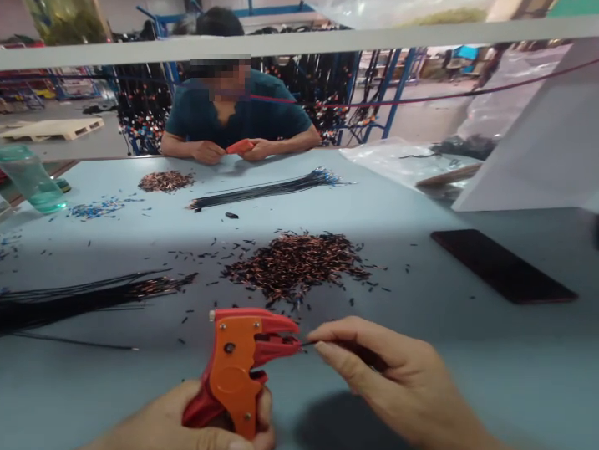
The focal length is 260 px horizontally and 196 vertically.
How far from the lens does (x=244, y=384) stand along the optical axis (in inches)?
7.75

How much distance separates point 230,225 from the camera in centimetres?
49.5

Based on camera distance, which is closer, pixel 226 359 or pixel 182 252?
pixel 226 359

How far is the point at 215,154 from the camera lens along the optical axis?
2.167ft

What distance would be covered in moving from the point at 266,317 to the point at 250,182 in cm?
52.1

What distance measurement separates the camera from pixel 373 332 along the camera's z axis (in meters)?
0.22

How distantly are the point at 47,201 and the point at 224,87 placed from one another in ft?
2.01

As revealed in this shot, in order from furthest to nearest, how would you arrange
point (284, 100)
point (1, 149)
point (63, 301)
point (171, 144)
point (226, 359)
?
point (284, 100) > point (171, 144) > point (1, 149) > point (63, 301) > point (226, 359)

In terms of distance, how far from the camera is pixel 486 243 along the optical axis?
20.13 inches

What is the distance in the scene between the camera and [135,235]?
43.8 cm

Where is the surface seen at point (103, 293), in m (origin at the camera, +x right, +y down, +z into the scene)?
(-0.263, 0.126, 0.311)

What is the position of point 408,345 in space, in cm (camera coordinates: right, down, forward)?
(7.1, 11.0, 21.2)

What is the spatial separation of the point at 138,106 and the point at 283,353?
213.6cm

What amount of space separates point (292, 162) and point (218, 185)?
0.26 meters

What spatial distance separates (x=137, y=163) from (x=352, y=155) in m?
0.66

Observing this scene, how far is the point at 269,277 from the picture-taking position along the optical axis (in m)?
0.39

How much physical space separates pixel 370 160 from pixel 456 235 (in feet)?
1.32

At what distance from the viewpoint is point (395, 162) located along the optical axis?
2.642ft

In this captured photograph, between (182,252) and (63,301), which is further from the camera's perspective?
(182,252)

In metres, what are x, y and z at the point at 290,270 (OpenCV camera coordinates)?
(-0.016, 0.089, 0.403)

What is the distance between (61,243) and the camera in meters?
0.39

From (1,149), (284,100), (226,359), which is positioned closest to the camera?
(226,359)
